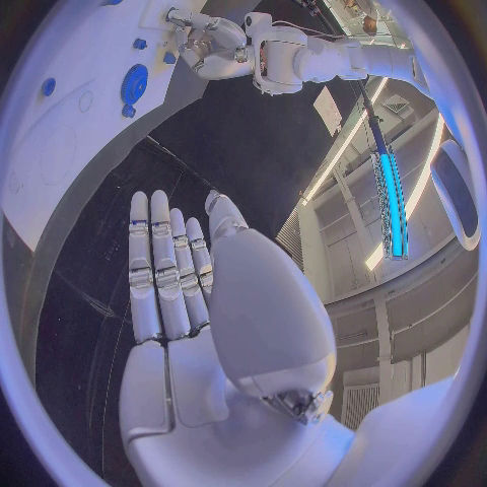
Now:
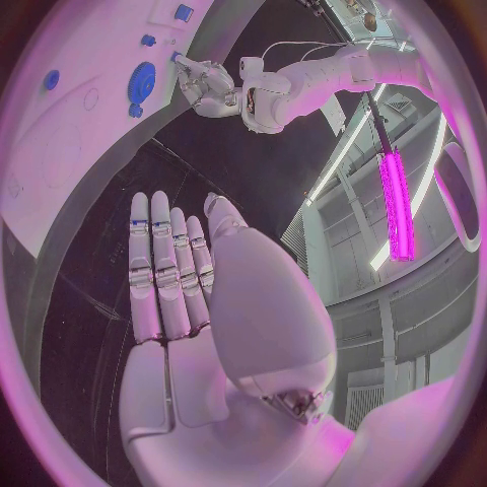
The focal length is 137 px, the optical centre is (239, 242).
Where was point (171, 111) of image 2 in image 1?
[165, 110]
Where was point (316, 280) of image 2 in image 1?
[312, 279]
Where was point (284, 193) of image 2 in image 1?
[279, 192]
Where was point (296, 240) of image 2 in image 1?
[292, 240]
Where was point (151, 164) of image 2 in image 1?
[147, 163]
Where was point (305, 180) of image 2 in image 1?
[301, 179]
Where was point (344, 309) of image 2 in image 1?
[340, 309]
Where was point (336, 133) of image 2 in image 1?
[332, 133]
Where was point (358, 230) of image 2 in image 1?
[354, 230]
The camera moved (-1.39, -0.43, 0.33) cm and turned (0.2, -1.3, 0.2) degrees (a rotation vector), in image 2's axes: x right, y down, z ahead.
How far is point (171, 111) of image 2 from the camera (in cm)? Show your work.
Match in image 1: (165, 110)
Lens distortion: too large to triangulate
Depth ≈ 30.4 cm
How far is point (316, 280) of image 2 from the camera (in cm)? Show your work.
Match in image 1: (312, 279)
Lens distortion: too large to triangulate
Depth ≈ 170.9 cm
